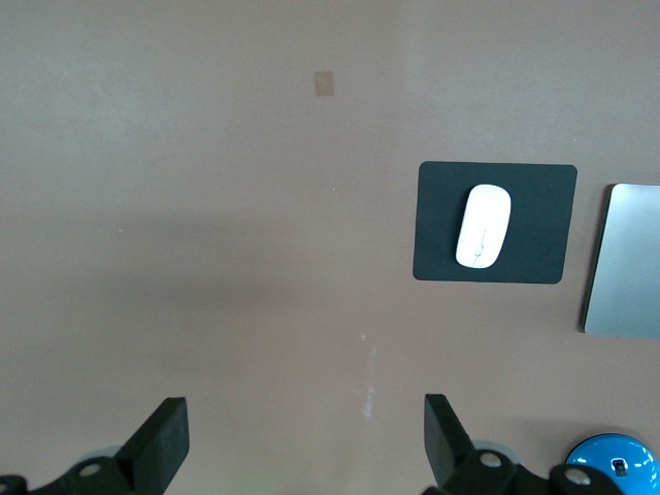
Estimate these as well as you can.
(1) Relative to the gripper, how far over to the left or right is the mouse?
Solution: From here, 8.2 inches right.
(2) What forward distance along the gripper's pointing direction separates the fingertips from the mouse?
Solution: 14.4 inches or so.
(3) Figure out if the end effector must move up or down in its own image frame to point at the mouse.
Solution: Direction: up.
